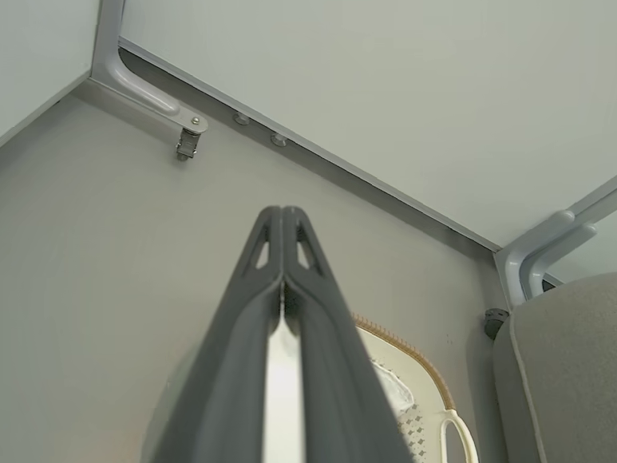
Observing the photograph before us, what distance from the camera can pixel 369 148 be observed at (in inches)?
32.20

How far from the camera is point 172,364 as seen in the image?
0.504 metres

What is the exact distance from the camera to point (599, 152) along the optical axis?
761mm

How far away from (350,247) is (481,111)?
353mm

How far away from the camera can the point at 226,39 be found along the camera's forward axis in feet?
2.283

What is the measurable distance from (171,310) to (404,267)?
515mm

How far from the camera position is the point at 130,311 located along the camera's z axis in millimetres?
514

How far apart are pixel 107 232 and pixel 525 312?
2.367ft

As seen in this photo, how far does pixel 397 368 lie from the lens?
53.5cm

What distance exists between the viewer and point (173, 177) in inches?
27.13

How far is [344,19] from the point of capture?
0.652 meters

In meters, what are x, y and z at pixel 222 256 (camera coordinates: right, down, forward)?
(-0.143, 0.041, 0.642)

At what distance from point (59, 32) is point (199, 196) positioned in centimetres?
32.6

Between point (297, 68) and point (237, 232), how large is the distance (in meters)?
0.326

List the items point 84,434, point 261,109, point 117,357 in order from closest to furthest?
point 84,434 < point 117,357 < point 261,109

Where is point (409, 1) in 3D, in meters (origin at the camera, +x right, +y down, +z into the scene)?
(0.163, -0.368, 0.623)

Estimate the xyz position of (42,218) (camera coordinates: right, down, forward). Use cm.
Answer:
(-38.3, -1.9, 52.2)

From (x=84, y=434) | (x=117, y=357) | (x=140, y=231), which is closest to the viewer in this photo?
(x=84, y=434)

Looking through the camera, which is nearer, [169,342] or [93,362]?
[93,362]

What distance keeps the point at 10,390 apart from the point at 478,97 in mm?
828

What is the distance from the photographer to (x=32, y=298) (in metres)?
0.457

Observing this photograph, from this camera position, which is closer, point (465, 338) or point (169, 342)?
point (169, 342)

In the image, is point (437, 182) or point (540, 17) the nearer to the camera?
point (540, 17)
